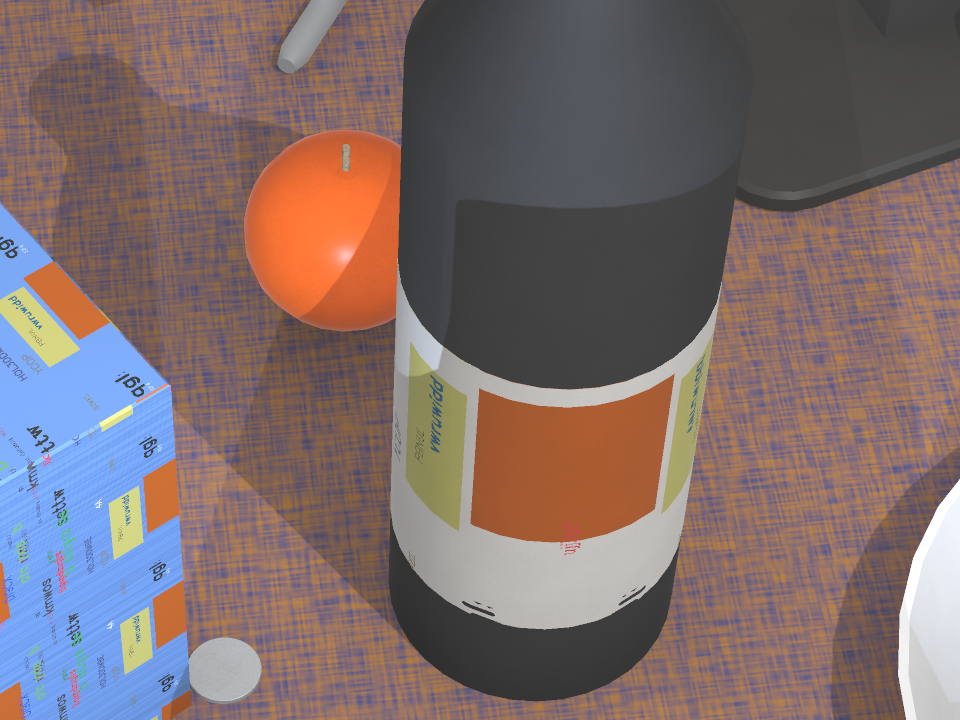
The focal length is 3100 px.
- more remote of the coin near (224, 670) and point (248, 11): Point (248, 11)
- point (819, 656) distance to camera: 94.8 cm
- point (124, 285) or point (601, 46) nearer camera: Point (601, 46)
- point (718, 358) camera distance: 101.8 cm
